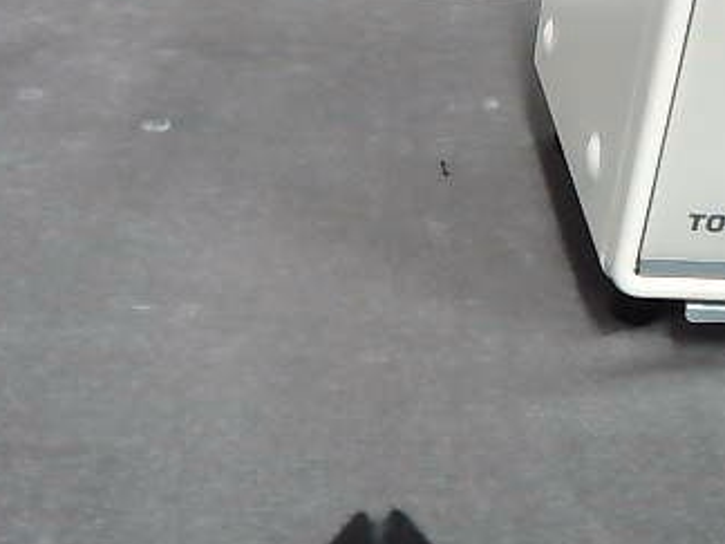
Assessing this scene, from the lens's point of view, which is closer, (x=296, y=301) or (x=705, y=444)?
(x=705, y=444)

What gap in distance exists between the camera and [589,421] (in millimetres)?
330

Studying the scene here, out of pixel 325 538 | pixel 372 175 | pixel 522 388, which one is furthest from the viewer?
pixel 372 175

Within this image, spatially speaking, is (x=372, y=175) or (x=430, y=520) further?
(x=372, y=175)

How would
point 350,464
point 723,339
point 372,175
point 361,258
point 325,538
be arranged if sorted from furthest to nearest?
point 372,175 > point 361,258 > point 723,339 > point 350,464 > point 325,538

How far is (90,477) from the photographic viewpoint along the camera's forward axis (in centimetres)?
30.3

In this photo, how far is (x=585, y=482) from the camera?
30.7 cm

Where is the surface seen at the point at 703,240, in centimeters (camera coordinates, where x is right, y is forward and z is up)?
(11.3, 33.4, 1.0)

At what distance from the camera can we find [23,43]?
61.4 centimetres

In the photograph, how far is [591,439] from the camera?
32.3 cm

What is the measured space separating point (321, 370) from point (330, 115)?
0.720ft

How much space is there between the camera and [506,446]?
0.32 metres

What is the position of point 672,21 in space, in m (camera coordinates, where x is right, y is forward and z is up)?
(0.089, 0.291, 0.072)

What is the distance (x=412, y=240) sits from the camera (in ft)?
1.41

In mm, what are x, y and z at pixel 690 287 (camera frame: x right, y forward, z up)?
(111, 342, -5)

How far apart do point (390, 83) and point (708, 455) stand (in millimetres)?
319

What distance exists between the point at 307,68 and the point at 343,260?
0.701 feet

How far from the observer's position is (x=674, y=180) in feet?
1.05

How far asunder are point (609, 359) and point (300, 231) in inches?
5.65

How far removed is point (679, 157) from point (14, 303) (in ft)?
0.79

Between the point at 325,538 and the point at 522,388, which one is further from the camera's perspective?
the point at 522,388

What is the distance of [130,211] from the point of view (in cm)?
44.4

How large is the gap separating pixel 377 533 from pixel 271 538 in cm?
18.1
